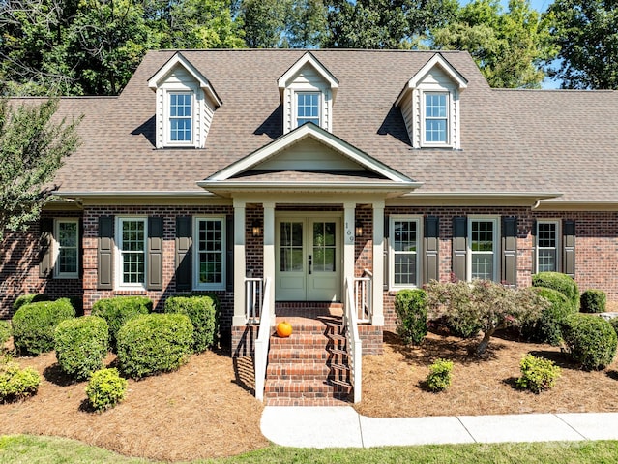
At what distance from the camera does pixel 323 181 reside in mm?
7855

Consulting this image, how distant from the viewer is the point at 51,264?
1088cm

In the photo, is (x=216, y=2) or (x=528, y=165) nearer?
(x=528, y=165)

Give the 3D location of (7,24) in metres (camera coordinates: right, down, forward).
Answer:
(-15.21, -10.43, 18.96)

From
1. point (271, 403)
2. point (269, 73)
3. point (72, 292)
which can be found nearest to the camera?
point (271, 403)

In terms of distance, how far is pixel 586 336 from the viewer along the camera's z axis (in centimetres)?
728

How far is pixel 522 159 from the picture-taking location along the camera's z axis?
34.4 feet

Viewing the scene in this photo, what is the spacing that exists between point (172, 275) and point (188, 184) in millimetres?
2413

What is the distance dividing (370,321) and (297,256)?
9.41 feet

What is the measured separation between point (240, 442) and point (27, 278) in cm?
927

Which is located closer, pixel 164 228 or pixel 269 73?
pixel 164 228

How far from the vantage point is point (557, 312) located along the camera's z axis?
8.72 m

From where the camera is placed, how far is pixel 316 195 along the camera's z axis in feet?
27.1

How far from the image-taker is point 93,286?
32.1 feet

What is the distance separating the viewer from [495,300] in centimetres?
734

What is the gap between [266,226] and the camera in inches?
325

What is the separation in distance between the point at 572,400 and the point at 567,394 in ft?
0.54

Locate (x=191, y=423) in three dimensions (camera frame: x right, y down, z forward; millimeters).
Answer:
(-1762, 2860, 5612)

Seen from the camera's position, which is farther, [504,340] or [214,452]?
[504,340]

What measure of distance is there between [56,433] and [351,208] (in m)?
6.43

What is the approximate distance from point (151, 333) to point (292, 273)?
404 cm

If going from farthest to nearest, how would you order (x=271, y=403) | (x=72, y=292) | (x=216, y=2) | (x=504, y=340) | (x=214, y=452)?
(x=216, y=2)
(x=72, y=292)
(x=504, y=340)
(x=271, y=403)
(x=214, y=452)

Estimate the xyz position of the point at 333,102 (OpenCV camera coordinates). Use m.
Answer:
(0.70, -3.76, 10.91)
